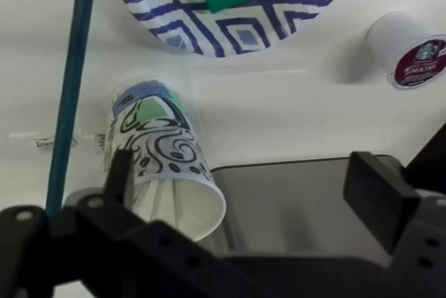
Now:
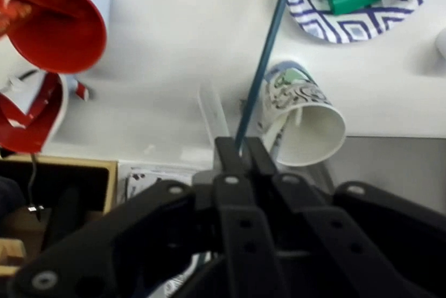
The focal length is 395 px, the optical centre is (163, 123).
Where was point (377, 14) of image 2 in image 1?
[277, 8]
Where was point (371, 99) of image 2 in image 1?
[280, 117]
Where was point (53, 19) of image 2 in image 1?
out of view
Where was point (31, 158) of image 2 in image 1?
out of view
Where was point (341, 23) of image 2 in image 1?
[223, 23]
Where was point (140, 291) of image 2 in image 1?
on the gripper
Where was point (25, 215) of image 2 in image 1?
out of view
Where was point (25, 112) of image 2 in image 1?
out of view
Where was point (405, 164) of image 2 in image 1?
[328, 201]
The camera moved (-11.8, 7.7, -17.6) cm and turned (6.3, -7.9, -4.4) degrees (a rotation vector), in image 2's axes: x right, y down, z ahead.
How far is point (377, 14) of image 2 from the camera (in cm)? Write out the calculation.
Match in image 1: (277, 8)
Lens distortion: small
Without the rotation = (277, 8) rotated by (-6.3, 7.9, 4.4) degrees = (342, 60)
Parallax in y = 60 - 14 = 46 px
Pixels from centre = 60 - 123 = -63 px
Depth = (focal length × move down - pixels from centre × move ahead) / parallax = (395 × 7.7 - (-63) × (-17.6)) / 46 = (3041.5 - 1108.8) / 46 = 1932.7 / 46 = 42.0 cm
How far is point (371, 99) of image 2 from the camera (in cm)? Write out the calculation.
Match in image 1: (280, 117)
Lens distortion: small
Without the rotation = (280, 117) rotated by (-6.3, 7.9, 4.4) degrees = (341, 173)
Parallax in y = 173 - 99 = 74 px
Pixels from centre = 173 - 123 = 50 px
Depth = (focal length × move down - pixels from centre × move ahead) / parallax = (395 × 7.7 - 50 × (-17.6)) / 74 = (3041.5 - (-880)) / 74 = 3921.5 / 74 = 53.0 cm
